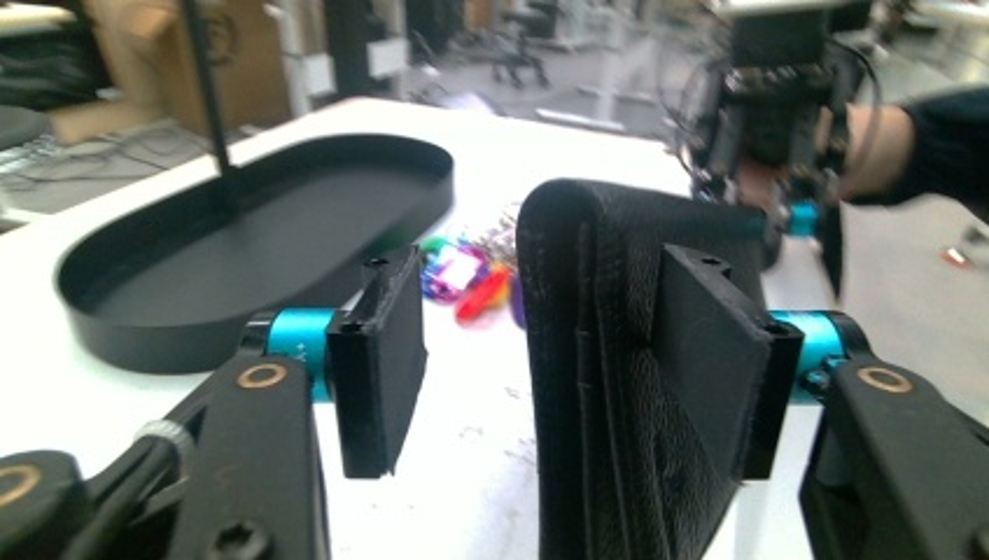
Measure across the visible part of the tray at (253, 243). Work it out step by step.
True span: about 27.8 cm
Edge pixels: (77, 332), (450, 168)
Apparent span = sqrt((450 - 77)^2 + (332 - 168)^2) = 407 px
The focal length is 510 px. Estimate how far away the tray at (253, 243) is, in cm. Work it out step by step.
Depth = focal length * true span / apparent span = 510 * 27.8 / 407 = 34.8 cm
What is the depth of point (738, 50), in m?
0.248
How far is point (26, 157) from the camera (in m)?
0.860
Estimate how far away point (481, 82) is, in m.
3.247
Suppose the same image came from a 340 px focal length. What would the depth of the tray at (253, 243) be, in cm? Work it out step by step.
Depth = focal length * true span / apparent span = 340 * 27.8 / 407 = 23.2 cm
